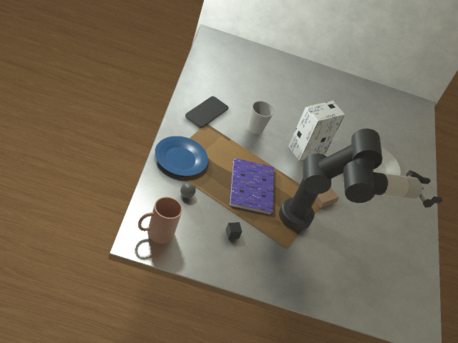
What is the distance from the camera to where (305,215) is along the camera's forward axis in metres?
2.00

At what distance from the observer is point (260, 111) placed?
2.24 meters

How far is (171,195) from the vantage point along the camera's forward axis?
1.98 meters

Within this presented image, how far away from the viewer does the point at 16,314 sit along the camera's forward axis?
100.27 inches

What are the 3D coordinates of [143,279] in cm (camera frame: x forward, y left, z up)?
(278.2, 33.2, -41.8)

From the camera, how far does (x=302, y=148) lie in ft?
7.15

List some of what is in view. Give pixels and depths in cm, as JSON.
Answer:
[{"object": "mug", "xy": [161, 224], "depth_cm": 180.5}, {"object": "book", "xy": [252, 186], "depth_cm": 205.6}]

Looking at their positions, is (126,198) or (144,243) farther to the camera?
(126,198)

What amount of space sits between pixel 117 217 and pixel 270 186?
106.1cm

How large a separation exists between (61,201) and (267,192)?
3.895 feet

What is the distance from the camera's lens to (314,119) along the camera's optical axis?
6.882 feet

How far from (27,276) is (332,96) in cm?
129.4

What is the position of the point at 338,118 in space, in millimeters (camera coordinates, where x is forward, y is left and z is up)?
(2138, -325, 157)

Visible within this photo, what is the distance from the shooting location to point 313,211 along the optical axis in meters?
2.02

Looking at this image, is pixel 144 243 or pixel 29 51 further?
pixel 29 51

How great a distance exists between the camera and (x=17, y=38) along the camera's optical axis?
354.7 cm

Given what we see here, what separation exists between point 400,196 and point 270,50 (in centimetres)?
91.9

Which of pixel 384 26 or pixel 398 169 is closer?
pixel 398 169
